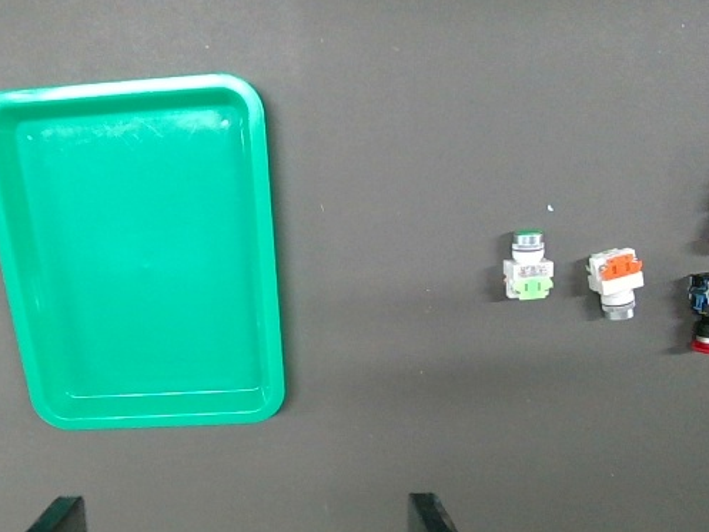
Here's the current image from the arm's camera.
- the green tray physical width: 265mm
